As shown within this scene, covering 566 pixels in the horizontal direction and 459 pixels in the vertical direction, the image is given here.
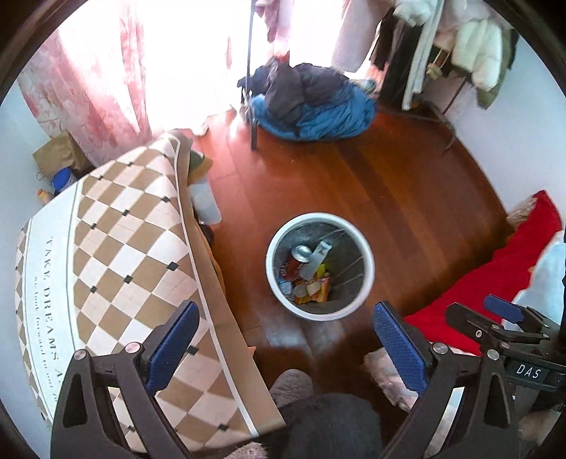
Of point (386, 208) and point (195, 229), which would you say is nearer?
point (195, 229)

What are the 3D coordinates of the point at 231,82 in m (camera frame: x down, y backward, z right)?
(-0.785, -0.855, -0.262)

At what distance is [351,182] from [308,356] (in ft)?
2.40

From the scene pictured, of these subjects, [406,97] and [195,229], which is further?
[406,97]

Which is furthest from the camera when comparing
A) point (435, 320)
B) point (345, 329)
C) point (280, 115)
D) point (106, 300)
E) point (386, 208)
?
point (386, 208)

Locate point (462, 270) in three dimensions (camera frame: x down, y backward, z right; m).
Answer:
(0.156, -0.815, 0.898)

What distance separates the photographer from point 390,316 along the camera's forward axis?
0.09 m

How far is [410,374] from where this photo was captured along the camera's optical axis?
0.07 meters

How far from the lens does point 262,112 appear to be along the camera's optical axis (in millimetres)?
817

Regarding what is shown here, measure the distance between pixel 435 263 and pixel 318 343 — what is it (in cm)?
63.9

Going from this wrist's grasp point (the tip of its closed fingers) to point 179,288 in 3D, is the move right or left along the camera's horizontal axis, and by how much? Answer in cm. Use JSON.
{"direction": "left", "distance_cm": 14.6}

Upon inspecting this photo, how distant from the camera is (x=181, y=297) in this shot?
0.27 metres

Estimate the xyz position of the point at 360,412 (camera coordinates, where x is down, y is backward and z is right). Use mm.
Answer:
(242, -219, 106)

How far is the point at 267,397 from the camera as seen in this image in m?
0.24

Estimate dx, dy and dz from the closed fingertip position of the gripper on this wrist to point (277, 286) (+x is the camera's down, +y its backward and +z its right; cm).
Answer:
(6.6, -32.6, -1.4)

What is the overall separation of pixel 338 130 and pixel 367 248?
2.107 feet

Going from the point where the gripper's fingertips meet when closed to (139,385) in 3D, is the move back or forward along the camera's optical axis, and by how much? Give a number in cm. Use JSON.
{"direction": "back", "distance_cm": 8.2}

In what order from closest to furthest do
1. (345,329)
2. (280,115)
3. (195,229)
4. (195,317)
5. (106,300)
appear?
(195,317), (106,300), (195,229), (345,329), (280,115)

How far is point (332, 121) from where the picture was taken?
838mm

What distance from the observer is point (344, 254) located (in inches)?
23.06

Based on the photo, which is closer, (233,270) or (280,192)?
(233,270)

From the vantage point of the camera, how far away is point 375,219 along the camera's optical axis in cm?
86.1

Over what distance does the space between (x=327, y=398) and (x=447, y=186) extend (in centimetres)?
130.1

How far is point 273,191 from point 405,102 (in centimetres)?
74.0

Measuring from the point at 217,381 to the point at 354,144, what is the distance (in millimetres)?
1137

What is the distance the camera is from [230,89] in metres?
0.90

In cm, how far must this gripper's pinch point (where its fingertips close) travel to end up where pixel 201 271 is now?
23.0
